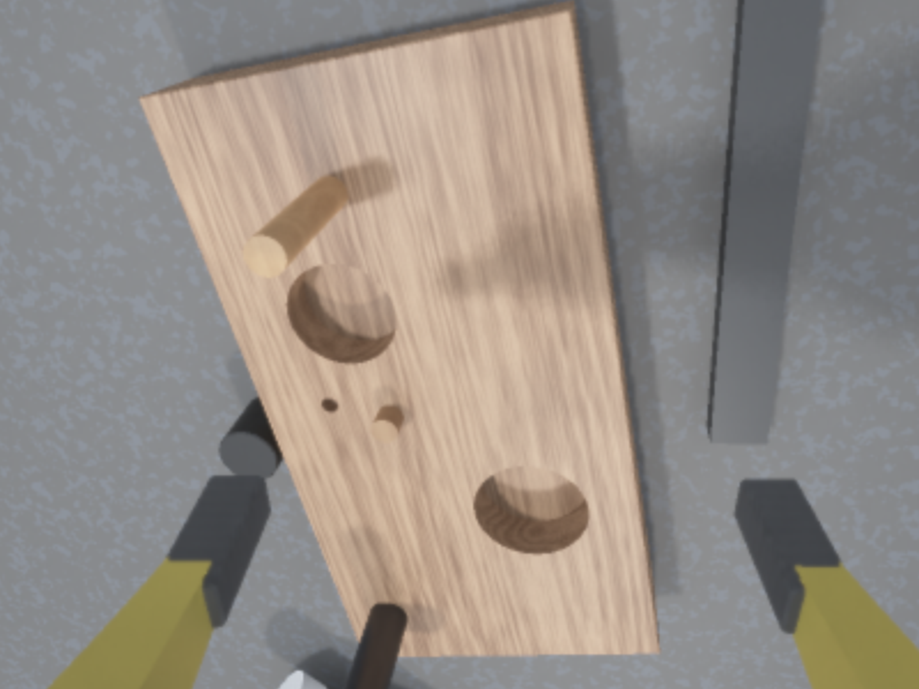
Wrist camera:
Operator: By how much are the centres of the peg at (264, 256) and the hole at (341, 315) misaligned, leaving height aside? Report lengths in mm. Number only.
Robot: 37
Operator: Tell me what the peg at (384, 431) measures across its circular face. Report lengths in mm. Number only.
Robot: 8
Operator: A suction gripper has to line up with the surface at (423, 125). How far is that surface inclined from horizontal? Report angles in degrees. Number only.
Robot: 0
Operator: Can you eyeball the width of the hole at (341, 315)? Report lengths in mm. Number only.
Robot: 33
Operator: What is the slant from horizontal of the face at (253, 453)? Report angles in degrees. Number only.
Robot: 1
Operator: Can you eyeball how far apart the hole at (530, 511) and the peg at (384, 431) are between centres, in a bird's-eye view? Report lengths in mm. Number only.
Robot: 55
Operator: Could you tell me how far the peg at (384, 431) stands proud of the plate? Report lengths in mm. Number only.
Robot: 8
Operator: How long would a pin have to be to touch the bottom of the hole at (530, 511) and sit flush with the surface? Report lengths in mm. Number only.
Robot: 16
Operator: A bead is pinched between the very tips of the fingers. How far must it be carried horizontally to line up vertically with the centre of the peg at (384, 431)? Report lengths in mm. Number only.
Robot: 58
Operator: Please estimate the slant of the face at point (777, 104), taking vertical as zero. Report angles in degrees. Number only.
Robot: 90
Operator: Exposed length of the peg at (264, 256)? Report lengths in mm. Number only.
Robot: 42
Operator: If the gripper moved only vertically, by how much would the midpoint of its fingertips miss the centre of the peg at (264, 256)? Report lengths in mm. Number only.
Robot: 63
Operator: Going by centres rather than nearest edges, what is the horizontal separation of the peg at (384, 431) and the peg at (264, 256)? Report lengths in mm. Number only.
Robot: 72
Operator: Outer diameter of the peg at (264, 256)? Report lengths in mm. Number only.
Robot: 10
